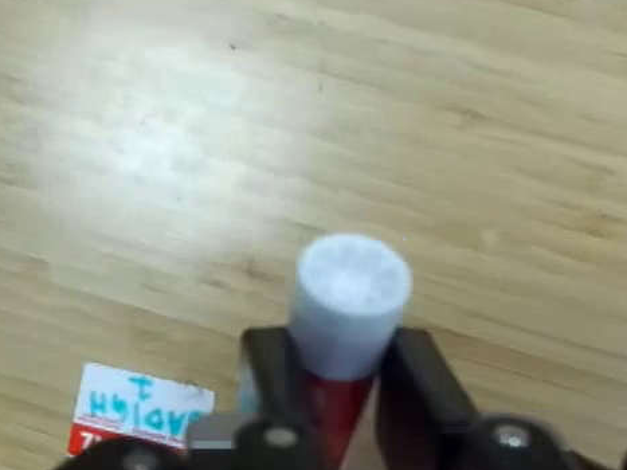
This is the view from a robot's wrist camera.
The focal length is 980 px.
Determine whether pixel (403, 288) is located at a distance greater than 10 inches from the camera.
(A) No
(B) Yes

(A)

what's the real distance pixel (172, 3) to pixel (274, 23)
(A) 1.5 inches
(B) 0.7 inches

(A)

Give the depth of pixel (274, 23) relative to the camera.
(A) 24.1 inches
(B) 14.2 inches

(B)

What's the depth of pixel (172, 3) in this frame?
(A) 14.2 inches
(B) 6.6 inches

(A)

Not the pixel distance, the real one: how far is pixel (271, 118) from pixel (18, 290)?
(A) 1.2 inches
(B) 4.5 inches
(C) 2.3 inches

(B)

Say how far pixel (211, 293) is from pixel (403, 288).
(A) 5.7 inches
(B) 8.2 inches

(B)

Tell me the distance from the viewpoint to pixel (486, 100).
(A) 23.4 inches
(B) 14.3 inches

(B)

